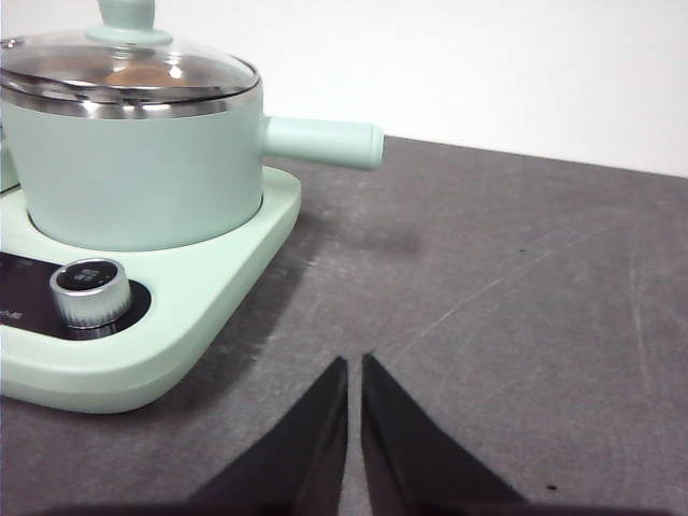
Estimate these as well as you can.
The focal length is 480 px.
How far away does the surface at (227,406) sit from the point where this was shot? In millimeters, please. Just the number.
266
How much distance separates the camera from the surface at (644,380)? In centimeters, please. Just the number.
31
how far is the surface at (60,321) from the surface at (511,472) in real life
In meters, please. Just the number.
0.23
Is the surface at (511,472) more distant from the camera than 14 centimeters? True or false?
True
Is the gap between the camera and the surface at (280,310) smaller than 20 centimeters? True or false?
False
